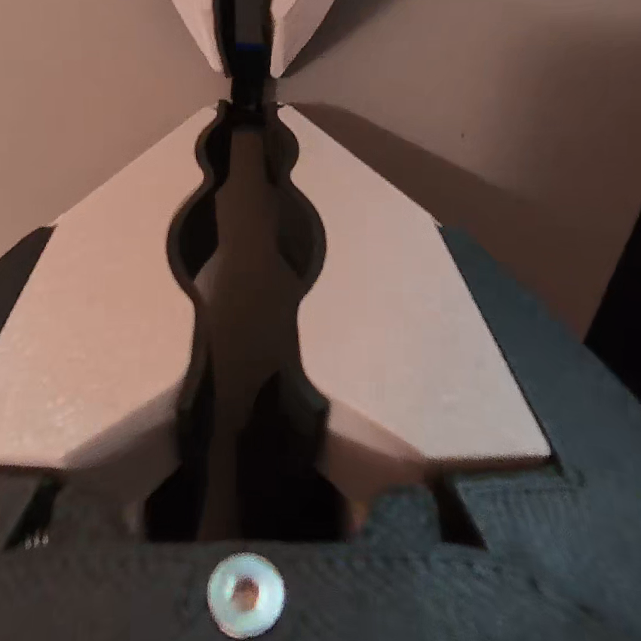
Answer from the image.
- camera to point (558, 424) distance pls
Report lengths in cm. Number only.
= 7.5
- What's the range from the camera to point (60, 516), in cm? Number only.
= 6.1
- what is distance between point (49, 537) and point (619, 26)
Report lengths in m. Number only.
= 0.173
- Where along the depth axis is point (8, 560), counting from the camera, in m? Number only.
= 0.055
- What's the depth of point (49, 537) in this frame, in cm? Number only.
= 6.2
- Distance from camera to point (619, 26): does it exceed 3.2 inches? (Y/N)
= Y
